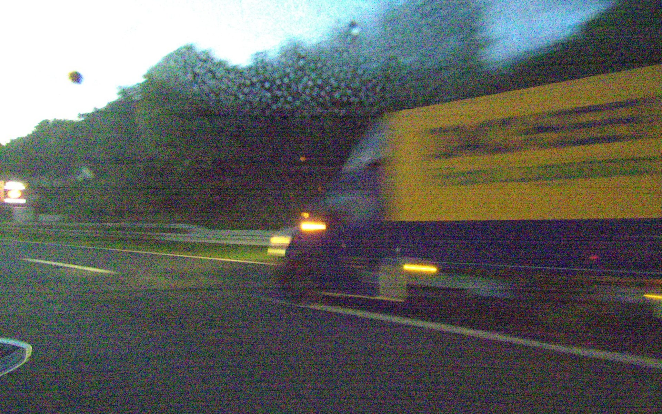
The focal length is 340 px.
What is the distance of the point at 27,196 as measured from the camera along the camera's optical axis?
111 ft

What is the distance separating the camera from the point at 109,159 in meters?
31.6

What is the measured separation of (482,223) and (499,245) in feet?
1.09

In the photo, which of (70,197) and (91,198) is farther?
(70,197)

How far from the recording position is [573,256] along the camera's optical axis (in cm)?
381

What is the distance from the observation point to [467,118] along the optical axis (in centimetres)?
441

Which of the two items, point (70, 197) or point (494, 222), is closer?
point (494, 222)

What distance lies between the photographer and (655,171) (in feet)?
11.4

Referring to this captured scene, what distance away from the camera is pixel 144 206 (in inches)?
1009

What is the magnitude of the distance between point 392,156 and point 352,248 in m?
1.48

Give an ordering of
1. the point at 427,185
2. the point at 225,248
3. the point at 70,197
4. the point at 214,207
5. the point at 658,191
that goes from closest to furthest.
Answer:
the point at 658,191 < the point at 427,185 < the point at 225,248 < the point at 214,207 < the point at 70,197

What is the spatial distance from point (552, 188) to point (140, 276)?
28.7 feet

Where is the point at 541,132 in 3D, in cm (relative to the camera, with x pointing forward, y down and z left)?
(402, -92, -250)

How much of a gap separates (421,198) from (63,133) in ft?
167

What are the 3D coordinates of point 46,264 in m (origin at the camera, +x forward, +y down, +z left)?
(10.85, 1.56, 9.15)

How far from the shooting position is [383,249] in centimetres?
497

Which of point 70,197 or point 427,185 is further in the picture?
point 70,197

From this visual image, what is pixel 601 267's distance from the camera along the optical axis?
369 cm

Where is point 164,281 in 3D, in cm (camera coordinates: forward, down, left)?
(793, 153, 390)

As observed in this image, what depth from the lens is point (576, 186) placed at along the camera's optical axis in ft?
12.5

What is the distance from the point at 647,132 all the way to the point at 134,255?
589 inches

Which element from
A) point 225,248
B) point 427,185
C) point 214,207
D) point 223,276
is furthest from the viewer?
point 214,207

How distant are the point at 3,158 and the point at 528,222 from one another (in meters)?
56.3
